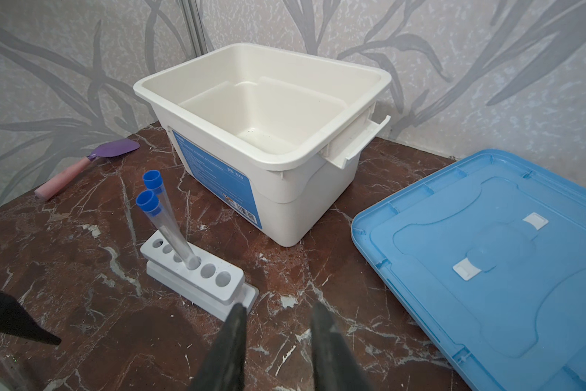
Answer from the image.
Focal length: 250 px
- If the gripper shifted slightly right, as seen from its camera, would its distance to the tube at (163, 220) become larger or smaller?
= larger
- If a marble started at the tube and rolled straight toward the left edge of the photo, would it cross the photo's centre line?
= no
